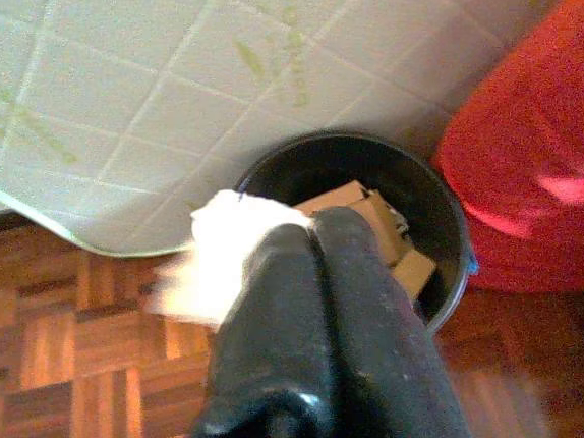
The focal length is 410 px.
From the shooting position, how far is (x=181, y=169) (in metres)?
0.585

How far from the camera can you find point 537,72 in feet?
1.062

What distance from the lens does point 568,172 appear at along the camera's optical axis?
0.363 meters

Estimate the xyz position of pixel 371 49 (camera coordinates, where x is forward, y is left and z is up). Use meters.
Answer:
(0.457, -0.091, 0.193)

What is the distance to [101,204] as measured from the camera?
2.038 ft

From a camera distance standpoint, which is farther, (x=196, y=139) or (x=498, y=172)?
(x=196, y=139)

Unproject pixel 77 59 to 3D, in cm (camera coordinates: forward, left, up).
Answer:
(38.6, 20.6, 15.3)

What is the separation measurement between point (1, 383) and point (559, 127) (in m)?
0.947

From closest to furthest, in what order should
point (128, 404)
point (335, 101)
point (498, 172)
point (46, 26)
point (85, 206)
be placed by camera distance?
point (46, 26), point (498, 172), point (335, 101), point (85, 206), point (128, 404)

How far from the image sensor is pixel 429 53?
0.482 metres

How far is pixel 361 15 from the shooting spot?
1.362 feet

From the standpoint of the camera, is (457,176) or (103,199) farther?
(103,199)

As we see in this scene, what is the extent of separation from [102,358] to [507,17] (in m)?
0.833

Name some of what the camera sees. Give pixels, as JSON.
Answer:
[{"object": "round black bin", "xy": [435, 220]}]

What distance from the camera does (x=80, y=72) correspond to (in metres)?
0.401

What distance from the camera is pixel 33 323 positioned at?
2.622ft

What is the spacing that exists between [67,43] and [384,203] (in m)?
0.427

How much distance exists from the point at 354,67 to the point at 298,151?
0.475 ft
